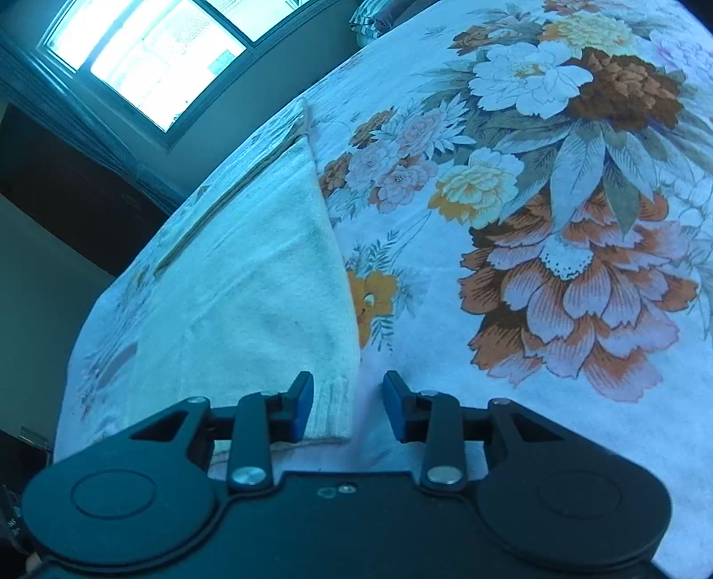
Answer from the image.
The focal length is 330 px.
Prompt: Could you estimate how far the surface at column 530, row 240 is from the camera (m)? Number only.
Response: 0.15

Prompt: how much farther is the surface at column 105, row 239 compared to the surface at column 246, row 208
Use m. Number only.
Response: 1.70

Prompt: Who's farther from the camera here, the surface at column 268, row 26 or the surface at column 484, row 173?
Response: surface at column 268, row 26

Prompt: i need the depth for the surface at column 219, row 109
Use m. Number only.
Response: 1.76

